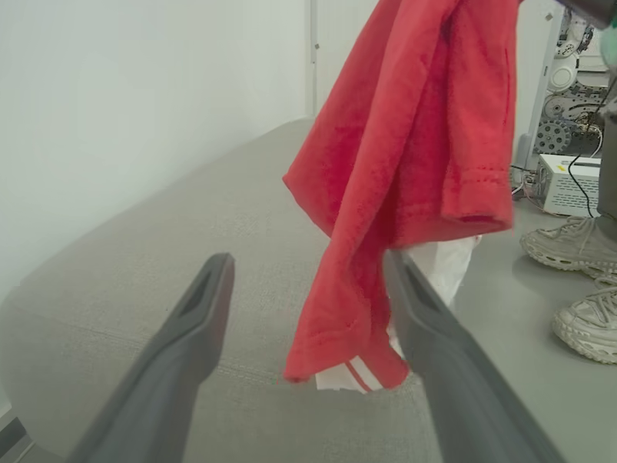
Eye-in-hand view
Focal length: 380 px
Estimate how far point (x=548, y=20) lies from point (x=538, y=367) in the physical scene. 118.4 centimetres.
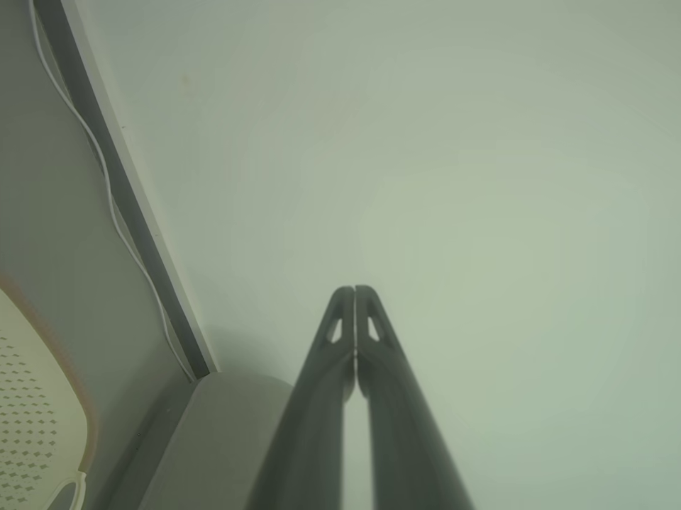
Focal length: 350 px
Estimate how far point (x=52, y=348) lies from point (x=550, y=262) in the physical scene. 78.7 centimetres.
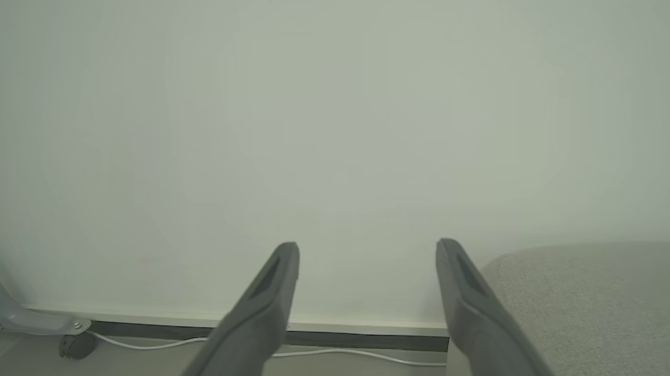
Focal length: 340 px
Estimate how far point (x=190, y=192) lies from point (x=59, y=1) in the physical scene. 31.2 centimetres.
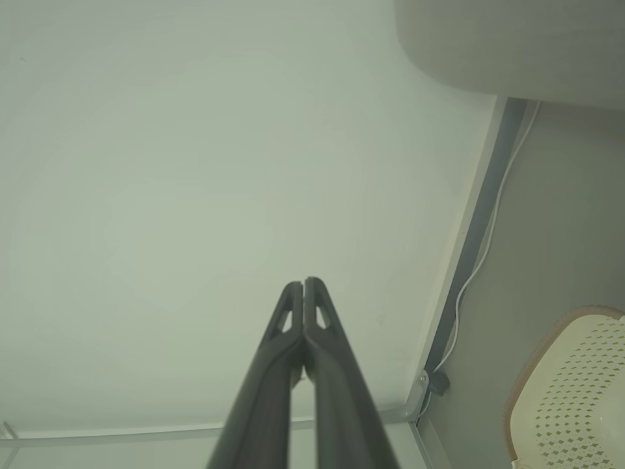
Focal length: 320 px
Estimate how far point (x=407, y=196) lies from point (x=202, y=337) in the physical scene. 59.9 centimetres.
